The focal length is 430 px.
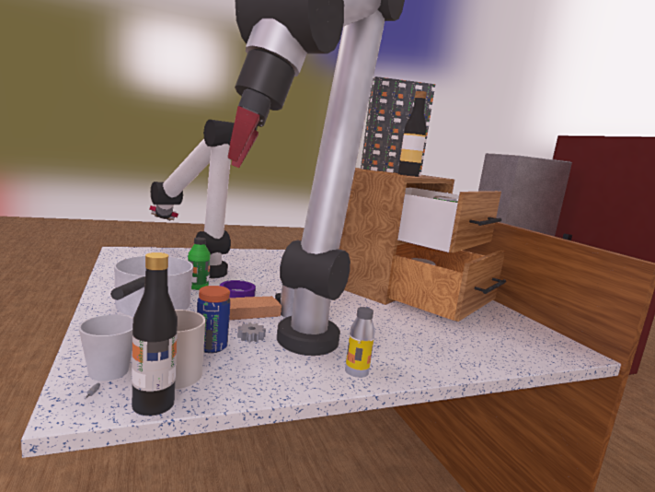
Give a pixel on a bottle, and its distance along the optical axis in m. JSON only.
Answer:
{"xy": [200, 263], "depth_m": 1.108}

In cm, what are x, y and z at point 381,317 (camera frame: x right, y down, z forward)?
(13.7, 18.1, 108.5)

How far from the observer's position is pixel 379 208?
1.158 metres

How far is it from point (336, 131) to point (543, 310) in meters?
0.777

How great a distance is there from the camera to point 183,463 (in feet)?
4.576

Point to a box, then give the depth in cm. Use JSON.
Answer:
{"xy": [391, 122], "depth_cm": 129.6}

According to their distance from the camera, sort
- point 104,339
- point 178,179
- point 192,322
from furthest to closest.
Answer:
1. point 178,179
2. point 192,322
3. point 104,339

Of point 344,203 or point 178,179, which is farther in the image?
point 178,179

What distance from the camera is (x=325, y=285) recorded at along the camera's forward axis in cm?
80.5

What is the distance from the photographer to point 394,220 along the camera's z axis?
1134mm

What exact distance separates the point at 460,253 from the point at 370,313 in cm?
67.8

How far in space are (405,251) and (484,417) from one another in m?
0.579

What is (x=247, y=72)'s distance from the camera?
1.779ft

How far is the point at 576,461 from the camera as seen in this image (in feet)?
3.519

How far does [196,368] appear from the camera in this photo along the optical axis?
69.6 cm

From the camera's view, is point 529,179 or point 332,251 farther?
point 529,179

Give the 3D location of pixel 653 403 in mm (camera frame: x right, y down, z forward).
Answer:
(1635, 787, 2173)

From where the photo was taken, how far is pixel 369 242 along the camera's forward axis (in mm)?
1189

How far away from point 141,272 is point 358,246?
577mm
